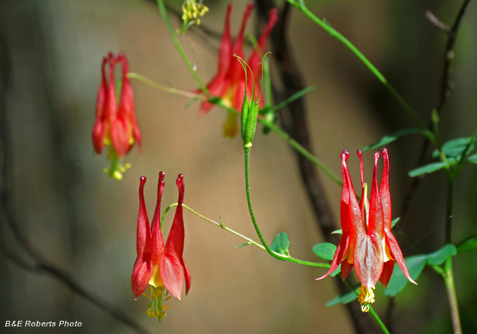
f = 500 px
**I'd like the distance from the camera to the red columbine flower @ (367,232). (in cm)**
11.7 centimetres.

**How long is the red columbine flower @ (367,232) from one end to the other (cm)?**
3.7 centimetres.

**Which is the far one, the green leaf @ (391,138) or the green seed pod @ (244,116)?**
The green leaf.

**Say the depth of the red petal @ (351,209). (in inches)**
4.6 inches.

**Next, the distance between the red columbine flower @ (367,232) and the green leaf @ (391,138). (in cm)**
4.6 centimetres.

